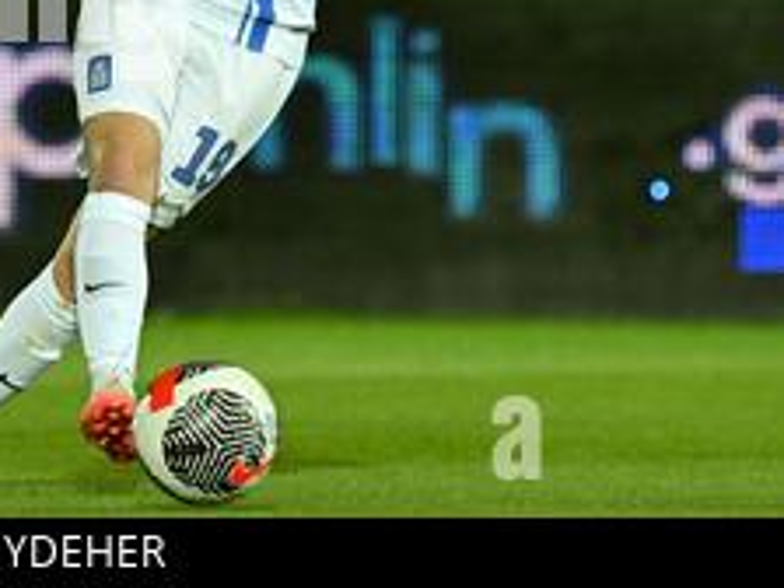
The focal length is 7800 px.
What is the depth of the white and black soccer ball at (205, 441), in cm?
1418.0
